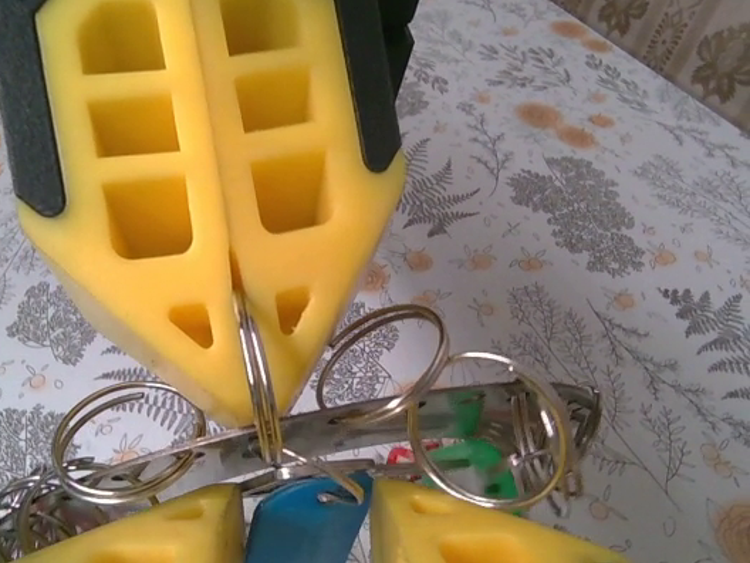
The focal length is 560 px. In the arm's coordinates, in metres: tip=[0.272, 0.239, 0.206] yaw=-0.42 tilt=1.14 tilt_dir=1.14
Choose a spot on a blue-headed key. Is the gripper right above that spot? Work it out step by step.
Blue-headed key: at (297, 552)
Where the gripper would land: (308, 506)
Offset right in the image: about -0.002 m
Offset up in the image: about -0.004 m
Image right, in the arm's axes = (cos(yaw), sin(yaw)) = (cos(-0.42), sin(-0.42)) = (0.913, -0.408)
Image up, in the arm's axes = (-sin(yaw), cos(yaw)) = (0.408, 0.913)
Move = offset right * image right + offset up * image up = -0.002 * (0.913, -0.408) + (-0.004) * (0.408, 0.913) = (-0.003, -0.003) m
Target = tip + move = (0.272, 0.239) + (-0.003, -0.003) = (0.269, 0.236) m
Length of the move = sqrt((-0.003)^2 + (-0.003)^2) = 0.004 m
Lined up (within 0.02 m)? 0.004 < 0.02, so yes
